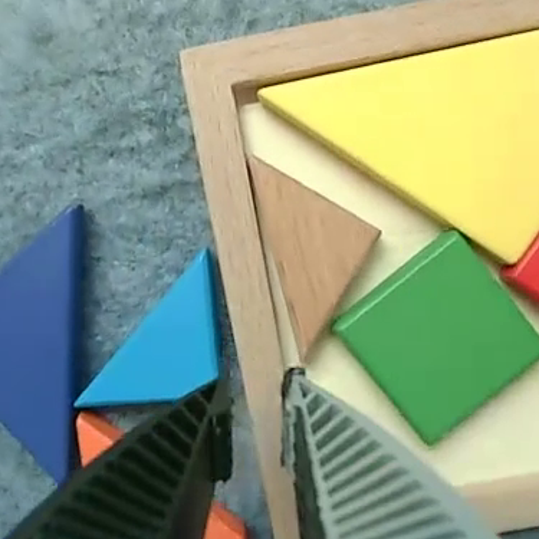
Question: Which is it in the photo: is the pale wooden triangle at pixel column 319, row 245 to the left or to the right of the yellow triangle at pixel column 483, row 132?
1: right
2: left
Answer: 2

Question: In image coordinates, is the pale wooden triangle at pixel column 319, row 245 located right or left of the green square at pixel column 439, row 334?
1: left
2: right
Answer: 1

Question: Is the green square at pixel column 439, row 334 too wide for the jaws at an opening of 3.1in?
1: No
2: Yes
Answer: 1

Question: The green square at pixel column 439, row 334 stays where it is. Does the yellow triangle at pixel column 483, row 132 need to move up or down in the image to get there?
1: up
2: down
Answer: 2

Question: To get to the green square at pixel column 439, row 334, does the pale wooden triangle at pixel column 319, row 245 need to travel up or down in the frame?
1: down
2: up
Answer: 1

